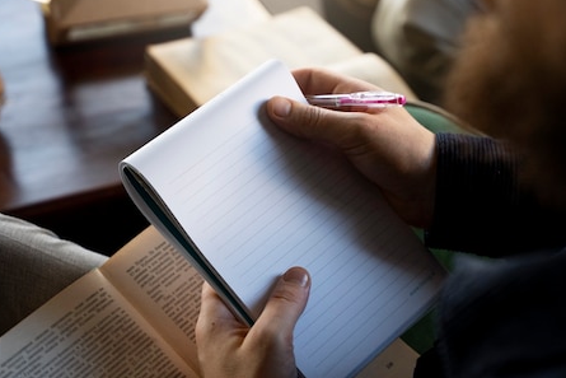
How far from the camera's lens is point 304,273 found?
0.68 meters

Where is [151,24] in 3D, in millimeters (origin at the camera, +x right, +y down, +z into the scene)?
(-191, -239, 1208)

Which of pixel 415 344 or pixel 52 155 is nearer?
pixel 415 344

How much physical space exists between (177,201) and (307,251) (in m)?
0.12

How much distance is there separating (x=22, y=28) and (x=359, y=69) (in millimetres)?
490

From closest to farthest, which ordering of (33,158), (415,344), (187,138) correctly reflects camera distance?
(187,138)
(415,344)
(33,158)

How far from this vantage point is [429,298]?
74cm

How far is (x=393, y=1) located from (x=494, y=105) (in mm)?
940

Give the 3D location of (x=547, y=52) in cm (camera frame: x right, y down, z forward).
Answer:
(15, -8, 47)

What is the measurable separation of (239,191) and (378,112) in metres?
0.18

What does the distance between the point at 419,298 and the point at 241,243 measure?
18cm

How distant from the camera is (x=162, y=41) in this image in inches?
48.0

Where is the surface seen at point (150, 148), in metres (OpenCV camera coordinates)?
(-0.11, -0.03, 0.66)

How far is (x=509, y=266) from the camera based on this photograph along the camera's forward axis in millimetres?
483

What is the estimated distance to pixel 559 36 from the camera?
18.1 inches

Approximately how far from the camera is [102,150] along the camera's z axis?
103 cm

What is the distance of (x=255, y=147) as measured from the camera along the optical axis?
0.71 m

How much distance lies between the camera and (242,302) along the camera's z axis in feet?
2.17

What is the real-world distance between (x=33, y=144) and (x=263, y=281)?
48cm

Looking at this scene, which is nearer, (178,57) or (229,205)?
(229,205)

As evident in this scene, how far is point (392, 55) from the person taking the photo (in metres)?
1.48

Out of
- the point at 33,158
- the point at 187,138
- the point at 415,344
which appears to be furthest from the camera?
the point at 33,158

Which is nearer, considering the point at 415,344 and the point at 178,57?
the point at 415,344
